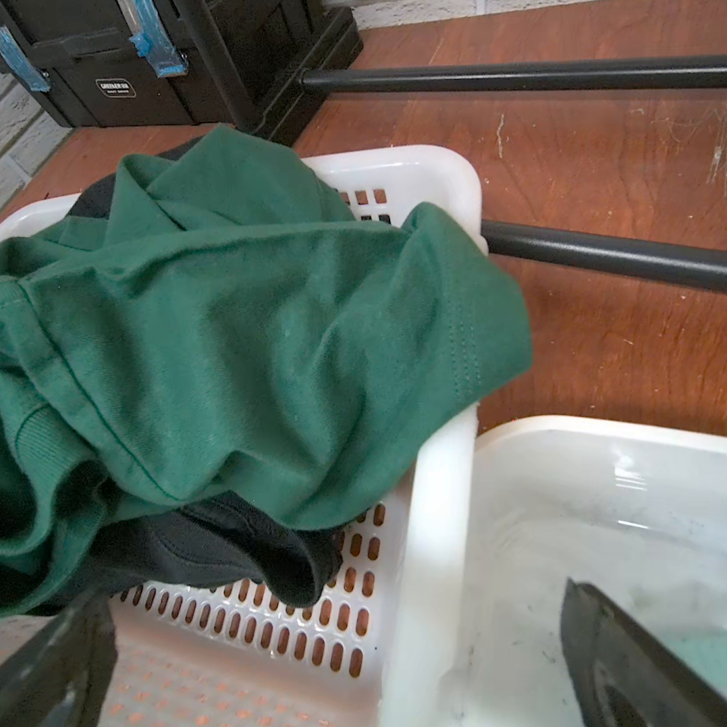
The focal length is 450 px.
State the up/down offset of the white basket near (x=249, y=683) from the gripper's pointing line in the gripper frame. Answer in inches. 5.2 in down.
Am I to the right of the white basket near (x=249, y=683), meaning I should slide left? Yes.
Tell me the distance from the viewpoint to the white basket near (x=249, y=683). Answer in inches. 8.2 in.
